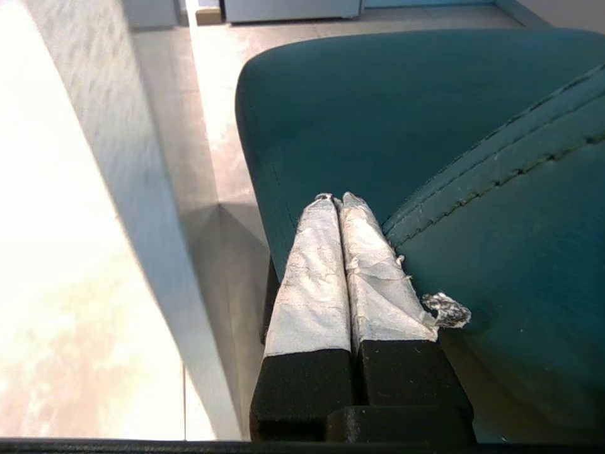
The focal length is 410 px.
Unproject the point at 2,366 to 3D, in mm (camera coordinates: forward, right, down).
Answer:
(778, -582, 271)

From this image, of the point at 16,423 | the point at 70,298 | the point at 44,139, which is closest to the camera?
the point at 16,423

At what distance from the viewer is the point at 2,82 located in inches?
57.72

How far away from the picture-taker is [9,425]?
2.323ft

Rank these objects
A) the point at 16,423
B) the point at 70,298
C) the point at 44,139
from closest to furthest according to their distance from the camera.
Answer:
the point at 16,423, the point at 70,298, the point at 44,139

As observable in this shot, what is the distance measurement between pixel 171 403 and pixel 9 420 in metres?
0.280

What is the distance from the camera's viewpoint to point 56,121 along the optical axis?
52.14 inches

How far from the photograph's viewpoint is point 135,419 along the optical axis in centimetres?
73.2

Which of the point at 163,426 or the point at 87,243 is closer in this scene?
the point at 163,426

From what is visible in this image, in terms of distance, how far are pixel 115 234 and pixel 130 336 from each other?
0.963 ft

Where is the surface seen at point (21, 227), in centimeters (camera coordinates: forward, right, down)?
(101.5, -70.7, 0.1)

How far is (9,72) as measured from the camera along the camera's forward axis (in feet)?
4.948

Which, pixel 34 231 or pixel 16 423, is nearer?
pixel 16 423

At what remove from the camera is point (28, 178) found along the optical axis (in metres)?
1.139

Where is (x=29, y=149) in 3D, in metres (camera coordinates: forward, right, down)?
(1.224, -0.824, -0.236)

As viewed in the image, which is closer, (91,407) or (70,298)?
(91,407)

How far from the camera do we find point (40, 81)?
148.1 cm

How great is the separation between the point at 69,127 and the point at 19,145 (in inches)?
5.93

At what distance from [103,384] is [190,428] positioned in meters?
0.191

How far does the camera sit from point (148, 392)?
765 millimetres

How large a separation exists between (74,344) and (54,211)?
1.351 ft

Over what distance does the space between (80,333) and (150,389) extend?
0.664 ft

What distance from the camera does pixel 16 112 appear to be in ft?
4.405
